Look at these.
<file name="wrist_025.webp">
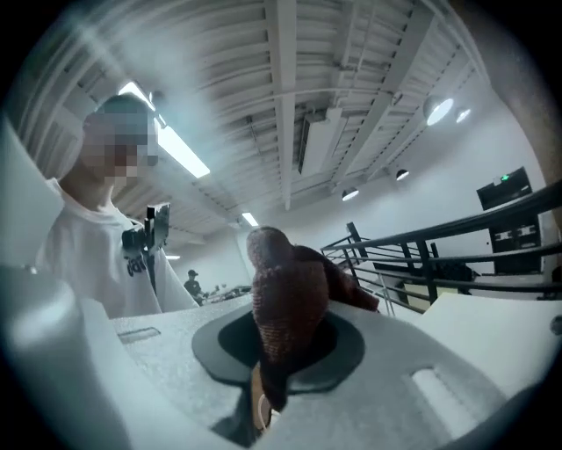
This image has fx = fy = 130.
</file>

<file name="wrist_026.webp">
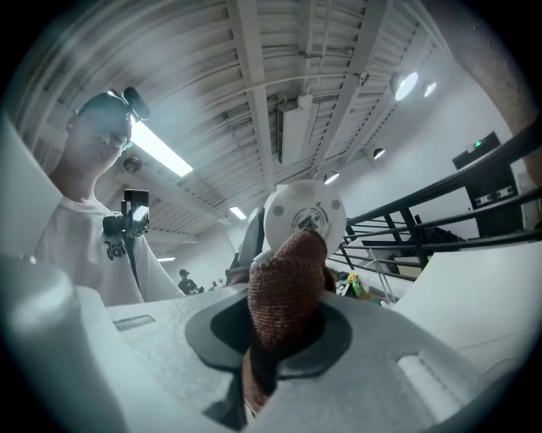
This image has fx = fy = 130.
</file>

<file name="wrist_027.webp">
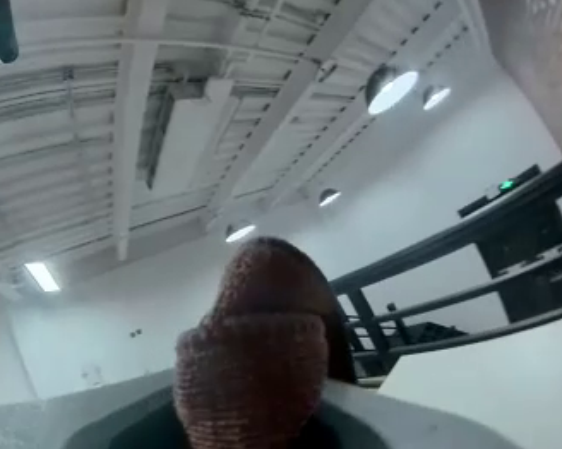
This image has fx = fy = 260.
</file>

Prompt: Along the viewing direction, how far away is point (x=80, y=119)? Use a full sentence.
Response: Along the camera's viewing axis, point (x=80, y=119) is 1.68 m out.

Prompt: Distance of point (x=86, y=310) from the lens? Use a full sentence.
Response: From the viewpoint of this photo, point (x=86, y=310) is 3.44 m away.

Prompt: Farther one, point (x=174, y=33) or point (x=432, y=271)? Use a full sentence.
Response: Comparing point (x=432, y=271) and point (x=174, y=33), the more distant object is point (x=432, y=271).

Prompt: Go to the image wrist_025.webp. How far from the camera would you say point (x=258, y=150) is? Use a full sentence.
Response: In camera coordinates, point (x=258, y=150) has a depth of 2.11 m.

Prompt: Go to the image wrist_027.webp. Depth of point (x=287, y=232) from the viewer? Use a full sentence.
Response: From the lens, point (x=287, y=232) is about 6.62 m away.

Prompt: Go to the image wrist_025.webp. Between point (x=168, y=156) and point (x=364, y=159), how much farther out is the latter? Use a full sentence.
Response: Point (x=364, y=159) sits deeper in the scene than point (x=168, y=156), by 2.43 m.

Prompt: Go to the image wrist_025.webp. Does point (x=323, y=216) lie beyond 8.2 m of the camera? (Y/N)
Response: N

